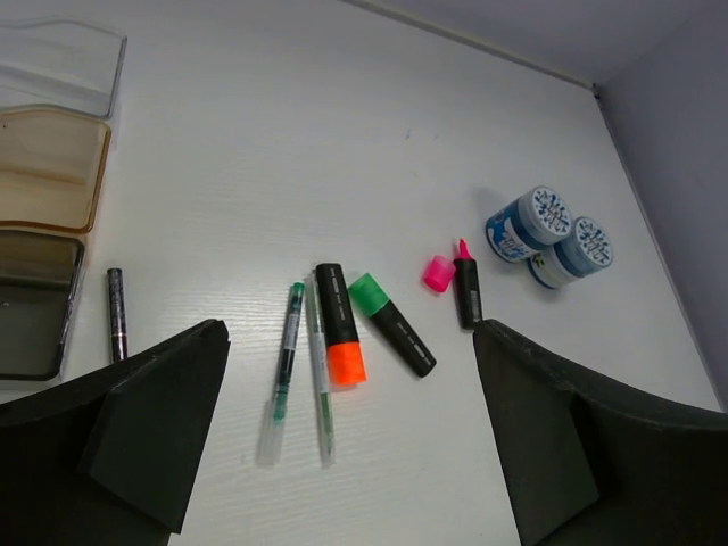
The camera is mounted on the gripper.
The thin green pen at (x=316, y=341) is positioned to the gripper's left.
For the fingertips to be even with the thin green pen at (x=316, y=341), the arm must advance 107 millimeters.
